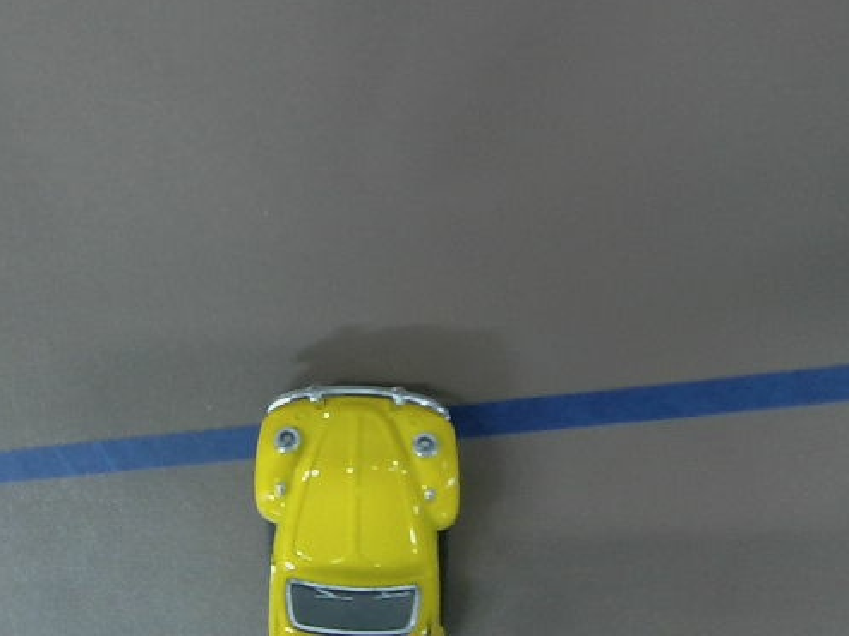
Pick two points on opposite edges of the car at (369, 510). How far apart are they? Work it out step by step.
Actual span: about 4.5 cm
Edges: (258, 510), (457, 510)
Apparent span = 457 - 258 = 199 px
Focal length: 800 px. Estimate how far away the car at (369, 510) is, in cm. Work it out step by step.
Depth = focal length * actual span / apparent span = 800 * 4.5 / 199 = 18.1 cm
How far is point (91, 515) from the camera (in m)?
0.222
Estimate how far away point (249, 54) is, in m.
0.173
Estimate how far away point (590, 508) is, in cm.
20.8
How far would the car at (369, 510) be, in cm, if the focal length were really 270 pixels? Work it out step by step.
Depth = focal length * actual span / apparent span = 270 * 4.5 / 199 = 6.1 cm
